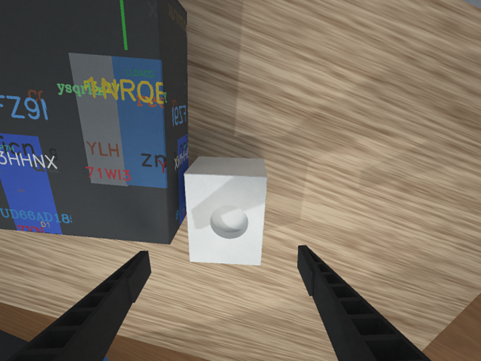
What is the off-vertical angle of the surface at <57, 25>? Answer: around 90°
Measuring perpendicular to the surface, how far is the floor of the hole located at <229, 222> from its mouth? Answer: around 0.9 cm
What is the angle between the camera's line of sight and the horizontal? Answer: around 69°
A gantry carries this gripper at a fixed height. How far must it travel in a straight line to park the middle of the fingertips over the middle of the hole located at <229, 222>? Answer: around 0.9 cm
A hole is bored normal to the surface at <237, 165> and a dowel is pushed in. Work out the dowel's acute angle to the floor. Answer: around 0°
